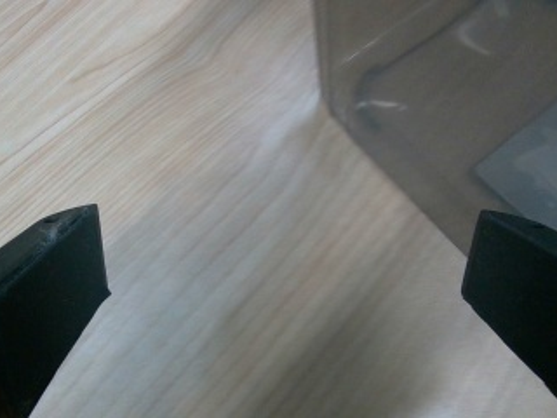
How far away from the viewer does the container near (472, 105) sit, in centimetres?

15.9cm

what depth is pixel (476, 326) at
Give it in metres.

0.131m

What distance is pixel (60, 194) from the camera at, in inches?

6.1in

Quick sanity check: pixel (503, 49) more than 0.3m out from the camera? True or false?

false

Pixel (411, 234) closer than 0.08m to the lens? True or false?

false

